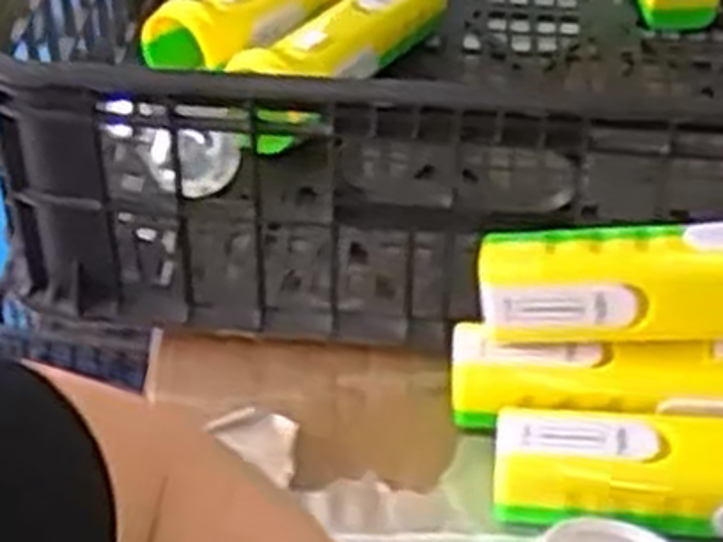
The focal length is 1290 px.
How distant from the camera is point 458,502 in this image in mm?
496

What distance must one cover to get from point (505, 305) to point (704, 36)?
277 mm

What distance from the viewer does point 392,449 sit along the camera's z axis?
51.8cm

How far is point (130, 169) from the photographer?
619 millimetres

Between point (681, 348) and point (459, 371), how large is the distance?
8.5cm

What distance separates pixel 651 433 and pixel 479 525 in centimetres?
7.2

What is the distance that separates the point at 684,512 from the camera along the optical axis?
0.470 m

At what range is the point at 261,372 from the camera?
1.768 ft

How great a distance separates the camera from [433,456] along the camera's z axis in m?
0.514

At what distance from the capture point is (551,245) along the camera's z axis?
0.486 metres

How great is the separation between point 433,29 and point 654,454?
11.84 inches

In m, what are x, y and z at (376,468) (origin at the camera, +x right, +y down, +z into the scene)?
(0.006, 0.077, 0.509)

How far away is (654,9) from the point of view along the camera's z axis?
689mm

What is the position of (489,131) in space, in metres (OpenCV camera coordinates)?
(0.047, -0.051, 0.472)

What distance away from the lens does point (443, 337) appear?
0.548 metres

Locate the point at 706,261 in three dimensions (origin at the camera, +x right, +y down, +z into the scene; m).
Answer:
(0.124, -0.004, 0.473)

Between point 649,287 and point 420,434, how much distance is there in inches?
4.32
